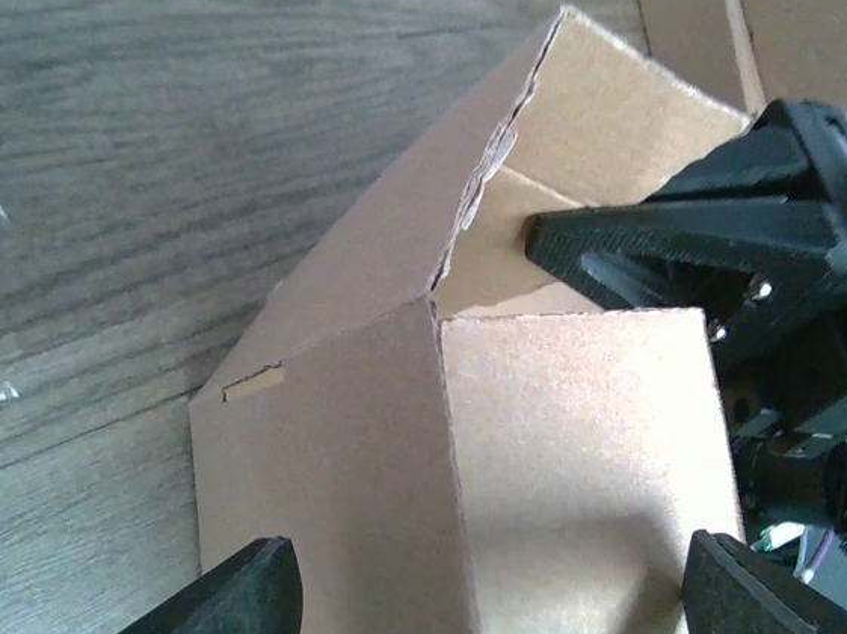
Prompt: How much must you move, and which ways, to put your fingers on the box at column 488, row 458? (in cm)
Response: left: 0.1 cm, up: 2.0 cm, forward: 0.2 cm

